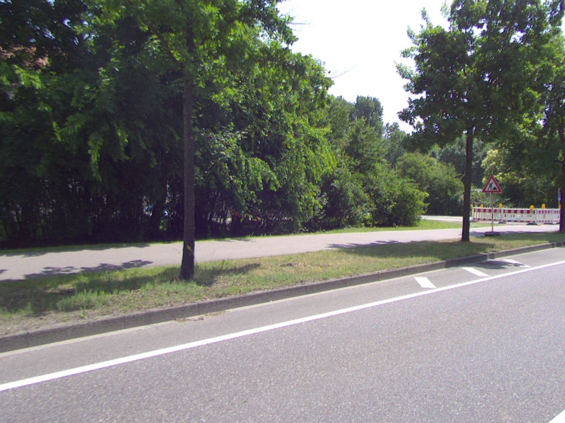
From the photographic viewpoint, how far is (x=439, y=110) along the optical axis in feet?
50.1

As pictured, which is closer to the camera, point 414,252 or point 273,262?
point 273,262

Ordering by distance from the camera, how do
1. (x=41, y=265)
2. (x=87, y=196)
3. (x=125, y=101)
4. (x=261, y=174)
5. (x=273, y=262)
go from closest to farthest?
(x=41, y=265) < (x=273, y=262) < (x=125, y=101) < (x=261, y=174) < (x=87, y=196)

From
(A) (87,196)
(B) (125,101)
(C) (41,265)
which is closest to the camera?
(C) (41,265)

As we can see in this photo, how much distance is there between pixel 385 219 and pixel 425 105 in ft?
42.3

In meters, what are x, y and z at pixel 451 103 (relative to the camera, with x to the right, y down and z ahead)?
(5.09, -3.12, 13.20)

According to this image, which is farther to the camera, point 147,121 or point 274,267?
point 147,121

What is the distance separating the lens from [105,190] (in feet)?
47.2

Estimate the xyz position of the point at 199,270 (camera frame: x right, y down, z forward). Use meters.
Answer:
(-1.55, 1.06, 8.25)

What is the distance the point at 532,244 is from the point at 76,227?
14.4m

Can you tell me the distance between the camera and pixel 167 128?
12899 millimetres

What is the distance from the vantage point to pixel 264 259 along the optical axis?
962cm

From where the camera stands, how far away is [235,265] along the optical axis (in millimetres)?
8928

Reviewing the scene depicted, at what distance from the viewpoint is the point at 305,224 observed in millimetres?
21615

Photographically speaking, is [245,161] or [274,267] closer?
[274,267]

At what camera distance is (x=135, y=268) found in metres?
8.08

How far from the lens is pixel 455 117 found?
12.6 meters

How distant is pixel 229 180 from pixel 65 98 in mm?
6880

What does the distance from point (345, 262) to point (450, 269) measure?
2299mm

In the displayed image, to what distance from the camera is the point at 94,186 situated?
12793mm

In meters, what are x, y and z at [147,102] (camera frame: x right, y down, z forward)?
(-3.72, -2.87, 12.01)

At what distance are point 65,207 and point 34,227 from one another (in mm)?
2280

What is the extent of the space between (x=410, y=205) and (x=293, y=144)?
1201 centimetres
